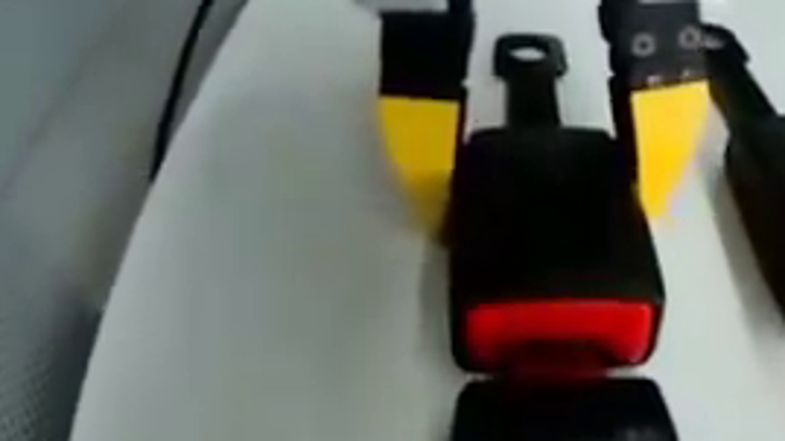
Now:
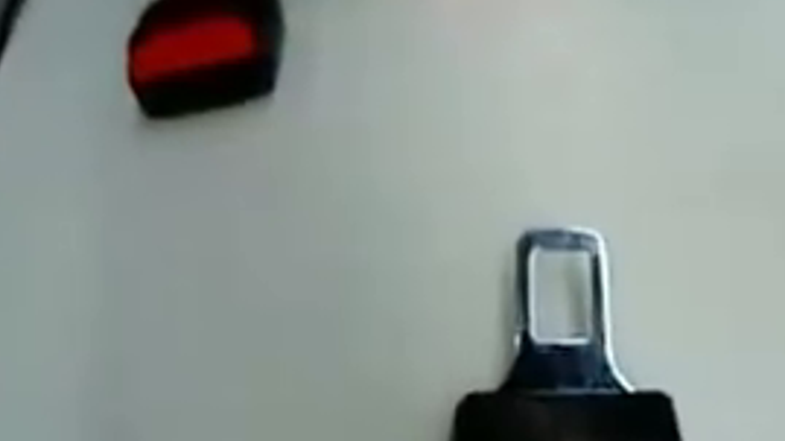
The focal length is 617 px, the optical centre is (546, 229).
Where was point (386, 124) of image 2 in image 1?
out of view
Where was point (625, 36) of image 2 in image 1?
out of view
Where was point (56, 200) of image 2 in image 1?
out of view
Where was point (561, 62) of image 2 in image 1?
out of view
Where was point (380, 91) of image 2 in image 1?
out of view
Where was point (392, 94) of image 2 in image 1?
out of view
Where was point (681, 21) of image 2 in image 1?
out of view
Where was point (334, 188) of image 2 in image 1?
out of view
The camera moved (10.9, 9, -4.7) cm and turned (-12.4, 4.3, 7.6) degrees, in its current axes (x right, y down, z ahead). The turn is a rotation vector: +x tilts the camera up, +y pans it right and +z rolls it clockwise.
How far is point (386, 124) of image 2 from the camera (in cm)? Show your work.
Match in image 1: out of view, so can't triangulate
Depth ≈ 18.0 cm
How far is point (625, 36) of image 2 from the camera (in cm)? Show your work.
Match in image 1: out of view, so can't triangulate
Depth ≈ 20.1 cm
